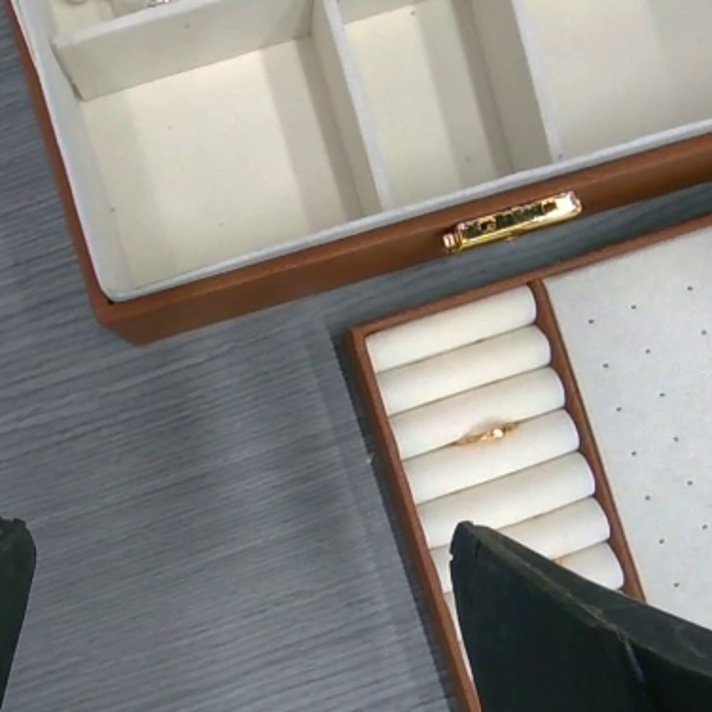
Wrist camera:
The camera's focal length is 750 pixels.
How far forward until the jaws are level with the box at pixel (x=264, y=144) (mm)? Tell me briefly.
155 millimetres or so.
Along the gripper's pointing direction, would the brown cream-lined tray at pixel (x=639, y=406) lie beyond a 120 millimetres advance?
no
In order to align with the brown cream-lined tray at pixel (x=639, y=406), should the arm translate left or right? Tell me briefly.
right
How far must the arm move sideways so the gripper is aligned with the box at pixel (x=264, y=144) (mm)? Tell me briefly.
Roughly 8 millimetres right.
